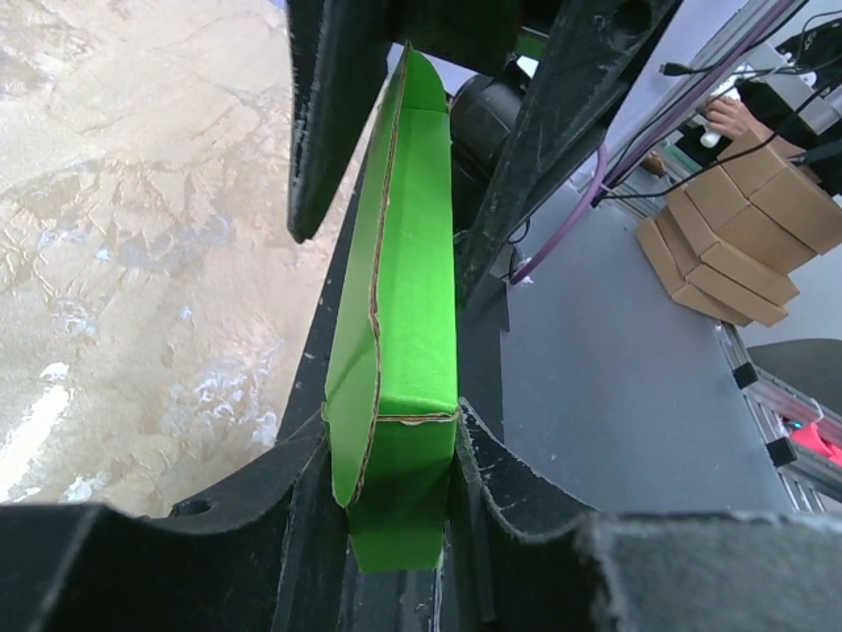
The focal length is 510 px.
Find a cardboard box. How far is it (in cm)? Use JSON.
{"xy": [682, 292], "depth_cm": 68.5}
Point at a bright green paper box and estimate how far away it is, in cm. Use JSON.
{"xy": [390, 391], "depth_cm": 9.3}
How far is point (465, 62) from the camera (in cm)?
16.9
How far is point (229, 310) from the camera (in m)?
0.309
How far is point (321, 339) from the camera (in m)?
0.336
